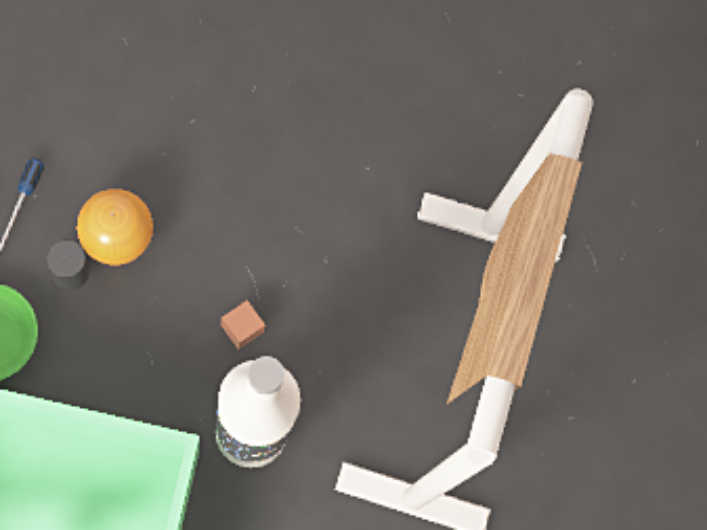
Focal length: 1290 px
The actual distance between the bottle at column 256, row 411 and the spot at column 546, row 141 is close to 0.36 m.
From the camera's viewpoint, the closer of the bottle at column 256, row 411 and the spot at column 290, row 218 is the bottle at column 256, row 411.
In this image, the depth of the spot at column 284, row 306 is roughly 1.42 m.
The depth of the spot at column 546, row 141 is 1.21 m.
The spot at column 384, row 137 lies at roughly 1.49 m from the camera.
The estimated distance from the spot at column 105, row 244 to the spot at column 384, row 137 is 0.35 m.
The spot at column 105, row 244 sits 1.35 m from the camera.
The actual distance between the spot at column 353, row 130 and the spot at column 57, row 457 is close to 0.50 m.
